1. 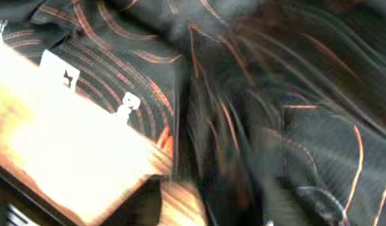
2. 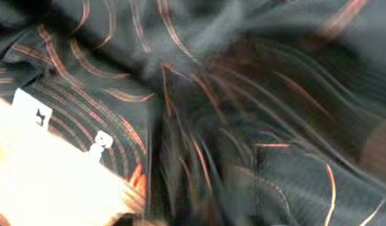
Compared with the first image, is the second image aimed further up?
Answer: yes
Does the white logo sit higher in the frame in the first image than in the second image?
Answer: yes
